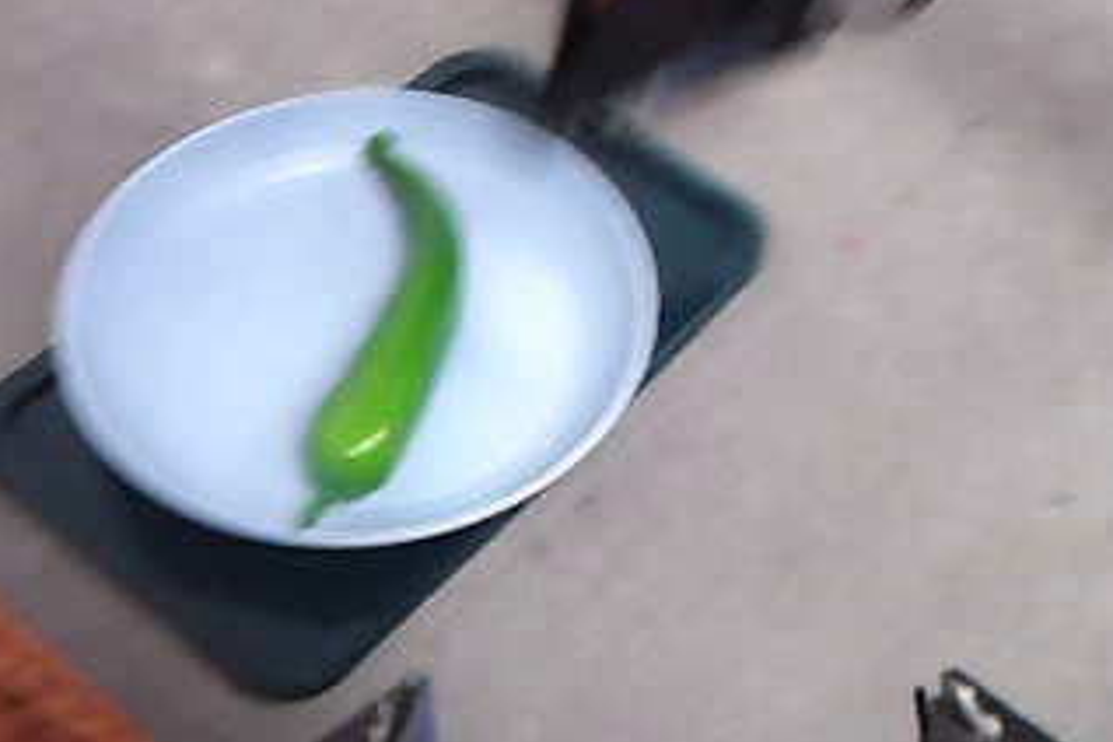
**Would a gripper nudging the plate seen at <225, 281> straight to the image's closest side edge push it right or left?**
left

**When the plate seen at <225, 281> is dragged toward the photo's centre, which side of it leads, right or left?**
right

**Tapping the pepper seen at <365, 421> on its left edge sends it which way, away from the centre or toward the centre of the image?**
toward the centre

